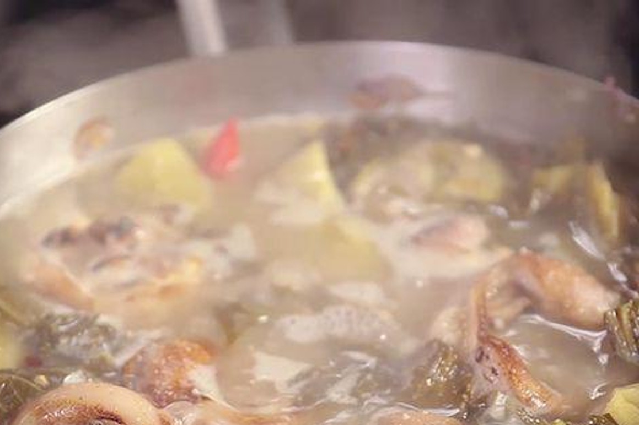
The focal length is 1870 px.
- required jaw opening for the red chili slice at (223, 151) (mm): 13
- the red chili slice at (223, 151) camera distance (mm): 705
